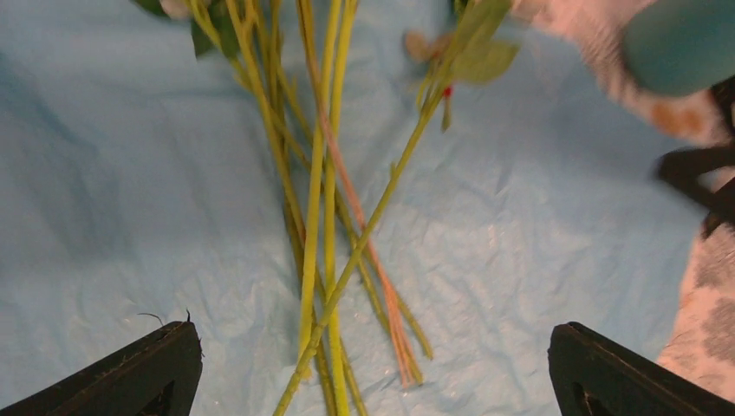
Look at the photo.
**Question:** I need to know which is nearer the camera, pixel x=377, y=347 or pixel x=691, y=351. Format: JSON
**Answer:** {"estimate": "pixel x=377, y=347"}

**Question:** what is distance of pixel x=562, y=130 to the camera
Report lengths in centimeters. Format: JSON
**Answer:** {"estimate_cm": 32.7}

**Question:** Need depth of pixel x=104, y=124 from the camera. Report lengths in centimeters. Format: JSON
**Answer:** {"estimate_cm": 21.7}

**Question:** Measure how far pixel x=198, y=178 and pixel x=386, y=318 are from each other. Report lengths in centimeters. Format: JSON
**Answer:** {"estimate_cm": 14.7}

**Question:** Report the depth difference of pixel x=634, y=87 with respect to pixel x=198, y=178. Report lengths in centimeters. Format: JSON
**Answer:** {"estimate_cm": 14.1}

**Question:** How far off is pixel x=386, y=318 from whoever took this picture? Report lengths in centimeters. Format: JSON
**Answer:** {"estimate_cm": 24.5}

